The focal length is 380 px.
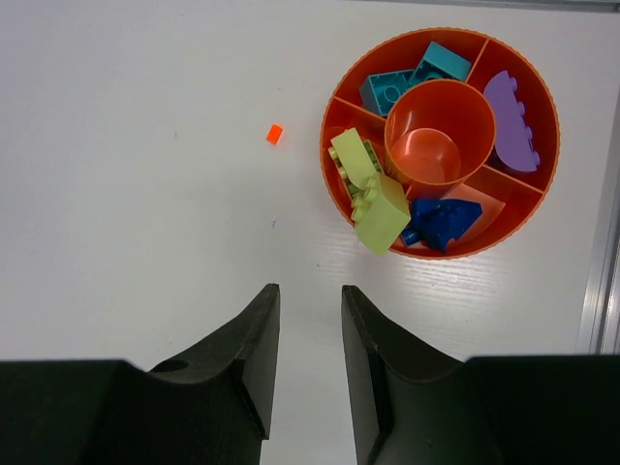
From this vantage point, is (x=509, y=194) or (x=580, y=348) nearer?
(x=509, y=194)

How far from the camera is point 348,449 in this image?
0.34 m

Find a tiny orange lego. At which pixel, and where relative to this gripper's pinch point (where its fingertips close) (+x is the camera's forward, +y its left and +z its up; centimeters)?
(273, 135), offset (20.1, 3.7, 11.5)

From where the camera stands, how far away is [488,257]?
32.3 cm

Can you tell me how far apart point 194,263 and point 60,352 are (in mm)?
179

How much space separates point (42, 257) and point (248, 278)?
0.23m

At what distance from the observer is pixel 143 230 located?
381 mm

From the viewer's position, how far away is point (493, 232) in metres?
0.26

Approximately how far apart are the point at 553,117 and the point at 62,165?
0.45 m

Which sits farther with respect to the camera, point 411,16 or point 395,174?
point 411,16

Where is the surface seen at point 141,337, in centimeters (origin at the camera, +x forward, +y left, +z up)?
(37.9, 17.5, -10.1)

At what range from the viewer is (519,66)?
0.24 m

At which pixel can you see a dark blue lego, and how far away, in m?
(440,222), 0.274 m

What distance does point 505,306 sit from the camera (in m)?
0.32

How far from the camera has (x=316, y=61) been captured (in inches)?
13.85

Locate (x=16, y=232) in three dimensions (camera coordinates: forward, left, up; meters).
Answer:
(0.408, 0.325, 0.005)

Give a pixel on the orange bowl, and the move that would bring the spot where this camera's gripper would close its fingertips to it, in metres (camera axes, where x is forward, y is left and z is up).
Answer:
[326, 144], offset (0.114, -0.010, 0.085)

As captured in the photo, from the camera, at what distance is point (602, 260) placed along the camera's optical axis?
31.0 centimetres

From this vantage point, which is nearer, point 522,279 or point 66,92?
point 522,279

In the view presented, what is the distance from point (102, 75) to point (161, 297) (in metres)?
0.24

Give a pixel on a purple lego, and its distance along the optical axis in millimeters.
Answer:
(511,120), 226 millimeters
